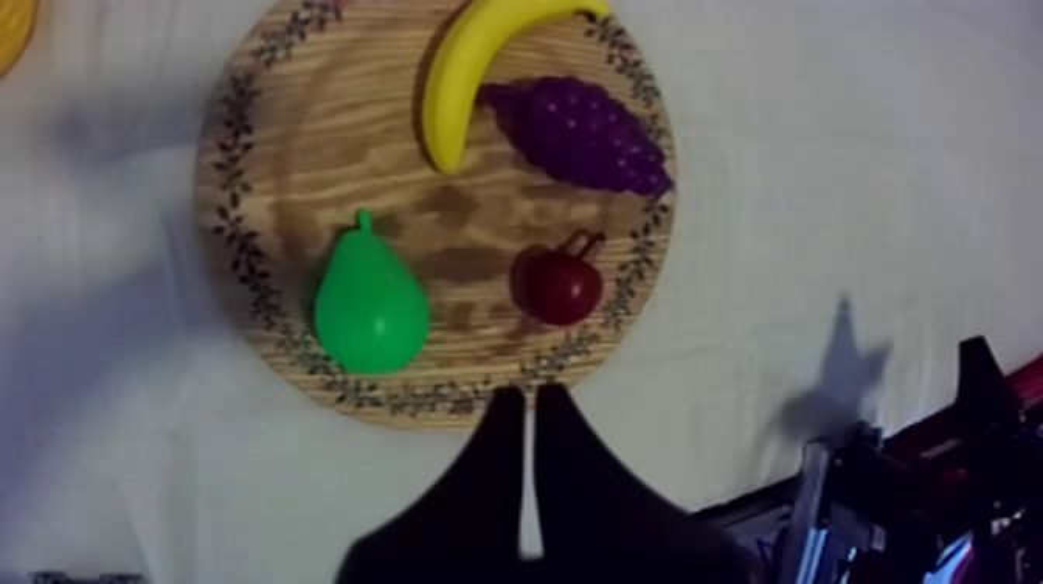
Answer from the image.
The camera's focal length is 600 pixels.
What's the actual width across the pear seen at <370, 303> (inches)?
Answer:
I'd estimate 2.6 in.
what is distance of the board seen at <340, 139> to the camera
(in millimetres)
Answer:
Somewhere near 366 mm.
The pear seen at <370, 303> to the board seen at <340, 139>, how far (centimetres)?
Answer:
Roughly 11.4 cm.
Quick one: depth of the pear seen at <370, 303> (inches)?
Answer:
That's 13.2 in.
